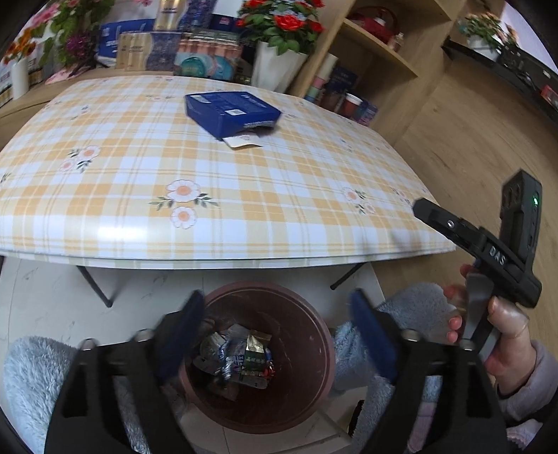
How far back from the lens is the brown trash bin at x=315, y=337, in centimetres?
36.4 centimetres

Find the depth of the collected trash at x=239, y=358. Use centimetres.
43.2 centimetres

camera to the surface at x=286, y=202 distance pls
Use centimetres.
28.1 centimetres

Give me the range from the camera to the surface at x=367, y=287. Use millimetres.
902 millimetres

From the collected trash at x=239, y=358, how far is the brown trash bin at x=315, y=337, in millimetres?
200 millimetres

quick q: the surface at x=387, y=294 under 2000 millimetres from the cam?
Yes

